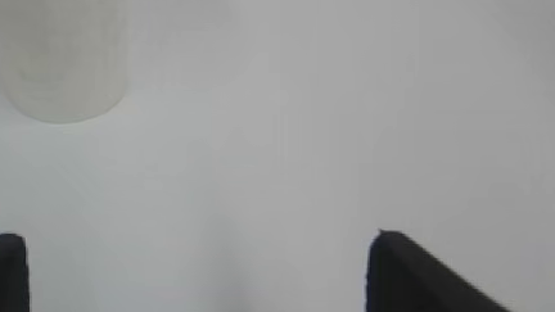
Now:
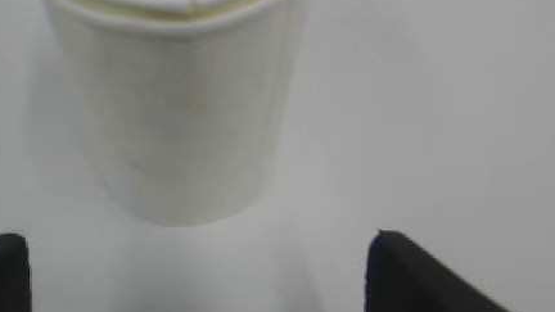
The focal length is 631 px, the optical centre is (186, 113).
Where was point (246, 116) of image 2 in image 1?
[83, 38]
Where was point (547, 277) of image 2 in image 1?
[285, 142]
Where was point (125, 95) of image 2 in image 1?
[6, 23]
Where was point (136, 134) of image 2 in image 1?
[18, 50]
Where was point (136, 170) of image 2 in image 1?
[24, 79]
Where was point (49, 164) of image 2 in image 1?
out of view
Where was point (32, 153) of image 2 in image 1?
out of view
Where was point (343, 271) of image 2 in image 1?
[161, 144]
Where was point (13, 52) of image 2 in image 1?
out of view
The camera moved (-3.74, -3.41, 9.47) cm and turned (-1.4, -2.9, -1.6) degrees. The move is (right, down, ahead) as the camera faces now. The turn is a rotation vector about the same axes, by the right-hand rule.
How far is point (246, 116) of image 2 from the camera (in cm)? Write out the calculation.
In image 1: (83, 38)
Lens distortion: small
Corrected for the turn = (83, 38) rotated by (1.4, 2.9, 1.6) degrees = (118, 20)
Parallax in x = 118 - 246 = -128 px
Pixels from centre = 118 - 186 = -68 px
Depth = (focal length · move right - pixels from centre · move ahead) / parallax = (631 · (-3.74) - (-68) · 9.47) / (-128) = (-2359.94 - (-643.96)) / (-128) = -1715.98 / (-128) = 13.4 cm
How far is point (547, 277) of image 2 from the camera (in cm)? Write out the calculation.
In image 1: (285, 142)
Lens distortion: small
Corrected for the turn = (285, 142) rotated by (1.4, 2.9, 1.6) degrees = (317, 130)
Parallax in x = 317 - 547 = -230 px
Pixels from centre = 317 - 186 = 131 px
Depth = (focal length · move right - pixels from centre · move ahead) / parallax = (631 · (-3.74) - 131 · 9.47) / (-230) = (-2359.94 - 1240.57) / (-230) = -3600.51 / (-230) = 15.7 cm
